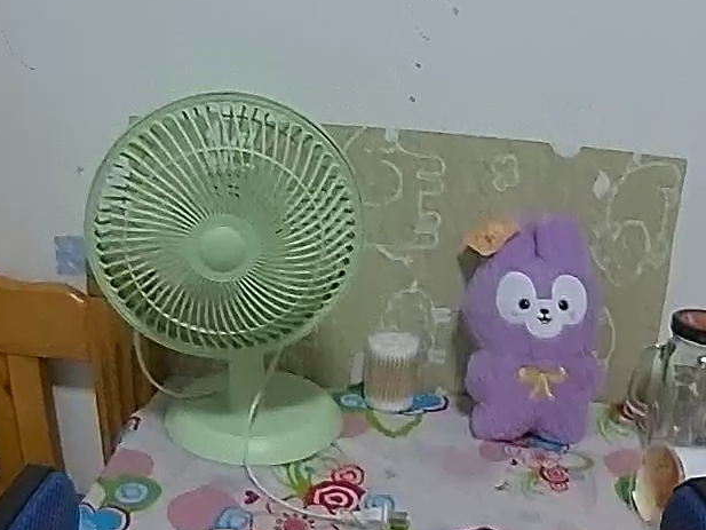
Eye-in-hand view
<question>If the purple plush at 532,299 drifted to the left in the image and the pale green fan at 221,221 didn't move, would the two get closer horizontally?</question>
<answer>yes</answer>
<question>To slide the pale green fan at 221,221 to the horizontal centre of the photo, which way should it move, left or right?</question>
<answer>right</answer>
